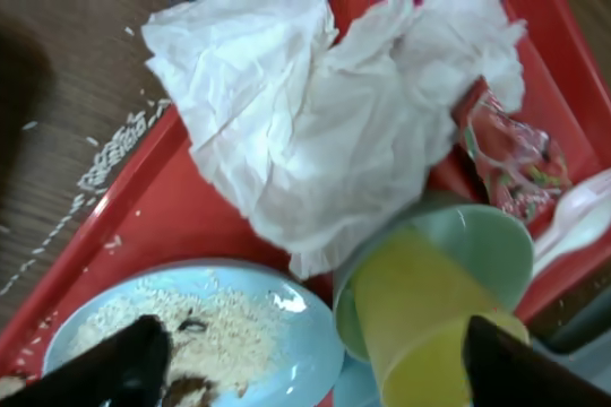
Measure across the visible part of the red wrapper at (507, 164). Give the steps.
Physical size ≈ 4.5 cm
Edges: (487, 192), (534, 128)
Size in the image = √((534 − 487)² + (192 − 128)²) = 79 px
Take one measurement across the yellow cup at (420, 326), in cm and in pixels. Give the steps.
Physical size ≈ 6.4 cm
Edges: (375, 375), (469, 275)
Size in the image = √((469 − 375)² + (375 − 275)²) = 137 px
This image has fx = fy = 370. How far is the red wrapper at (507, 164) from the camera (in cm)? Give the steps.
Distance = focal length × physical size ÷ size in the image = 370 × 4.5 ÷ 79 = 21.1 cm
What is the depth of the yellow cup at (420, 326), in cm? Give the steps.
Distance = focal length × physical size ÷ size in the image = 370 × 6.4 ÷ 137 = 17.3 cm
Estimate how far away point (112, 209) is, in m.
0.179
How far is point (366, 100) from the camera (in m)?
0.156
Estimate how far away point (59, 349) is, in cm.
21.0
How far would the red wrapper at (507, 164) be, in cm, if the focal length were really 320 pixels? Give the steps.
Distance = focal length × physical size ÷ size in the image = 320 × 4.5 ÷ 79 = 18.2 cm
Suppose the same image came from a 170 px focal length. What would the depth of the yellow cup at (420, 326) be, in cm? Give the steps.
Distance = focal length × physical size ÷ size in the image = 170 × 6.4 ÷ 137 = 7.9 cm
